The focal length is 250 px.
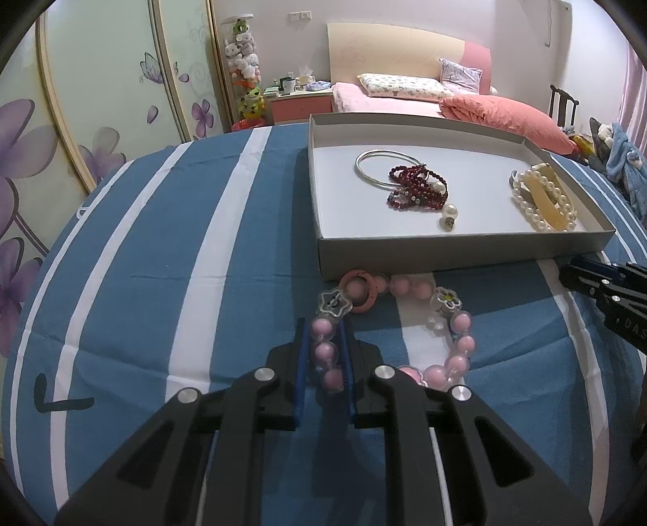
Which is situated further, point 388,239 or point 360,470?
point 388,239

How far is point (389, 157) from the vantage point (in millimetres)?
240

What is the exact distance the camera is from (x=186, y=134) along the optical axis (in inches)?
45.23

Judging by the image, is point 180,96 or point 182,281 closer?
point 182,281

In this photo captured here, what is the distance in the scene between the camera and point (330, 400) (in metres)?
0.105

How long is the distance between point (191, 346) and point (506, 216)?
10.37 inches

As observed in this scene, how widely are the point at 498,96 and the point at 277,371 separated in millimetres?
2815

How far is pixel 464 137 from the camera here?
0.262 m

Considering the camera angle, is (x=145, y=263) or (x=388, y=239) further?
(x=145, y=263)

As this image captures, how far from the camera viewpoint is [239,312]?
137 millimetres

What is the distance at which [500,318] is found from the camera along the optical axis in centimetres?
12.3

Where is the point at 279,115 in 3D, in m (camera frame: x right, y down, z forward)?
(-0.324, -1.080, 1.596)

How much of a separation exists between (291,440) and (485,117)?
127.0cm

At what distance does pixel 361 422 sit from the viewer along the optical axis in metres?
0.064

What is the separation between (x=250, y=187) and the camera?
0.218m

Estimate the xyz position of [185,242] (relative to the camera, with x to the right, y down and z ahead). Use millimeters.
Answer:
(-108, -16, 177)

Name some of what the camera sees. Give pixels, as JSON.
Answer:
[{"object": "pink bracelet", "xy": [447, 366]}]

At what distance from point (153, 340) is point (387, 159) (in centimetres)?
25.7
